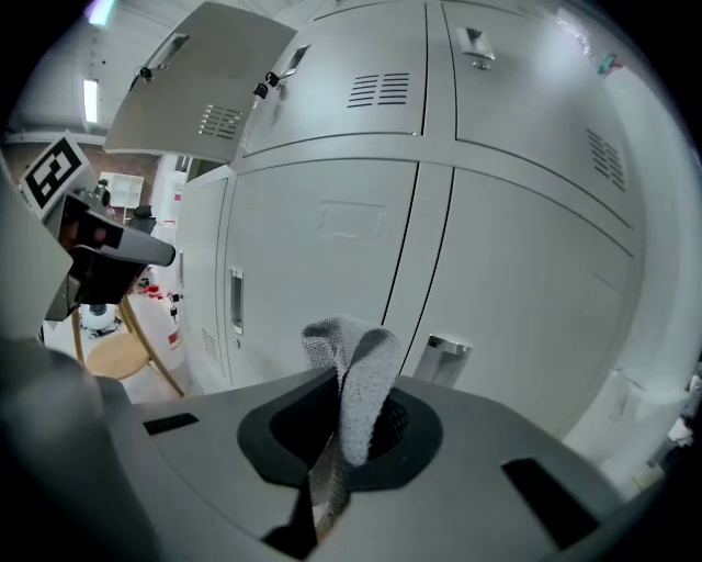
**Need to know the nearer one: the spot at pixel x=285, y=322 or the small metal handle at x=446, y=348.**
The small metal handle at x=446, y=348

**Need to know the nearer one: the spot at pixel x=213, y=269 or the spot at pixel x=431, y=296.**
The spot at pixel x=431, y=296

**Need to know the nearer one: the spot at pixel x=250, y=314 or the spot at pixel x=459, y=344.**
The spot at pixel x=459, y=344

**Is it more than 29 centimetres from the camera to the spot at pixel x=430, y=216? (yes/no)**
No

**camera to the spot at pixel x=396, y=148 distance pls
(in cm)**
12.9 centimetres

**In the actual world, the spot at pixel x=431, y=296 is how far from the small metal handle at x=446, y=348 in cm?**
5.3 centimetres

